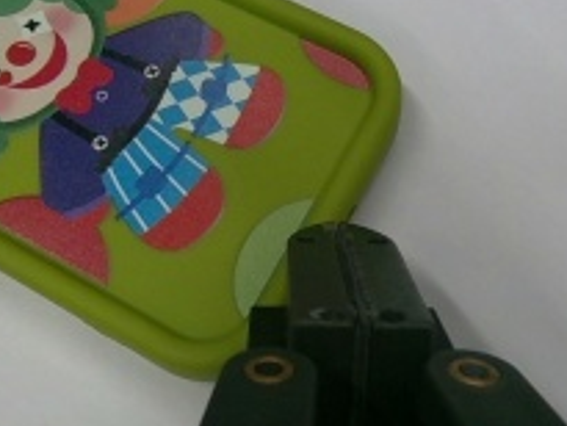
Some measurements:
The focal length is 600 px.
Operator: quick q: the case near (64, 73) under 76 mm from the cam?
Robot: No
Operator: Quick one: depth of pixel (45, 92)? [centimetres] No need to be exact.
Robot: Pixel (45, 92) sits about 12 cm away.
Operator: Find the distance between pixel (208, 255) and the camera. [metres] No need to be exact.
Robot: About 0.11 m.
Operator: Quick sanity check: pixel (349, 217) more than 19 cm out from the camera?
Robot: No
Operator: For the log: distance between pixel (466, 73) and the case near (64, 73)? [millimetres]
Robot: Roughly 86 mm in a straight line.
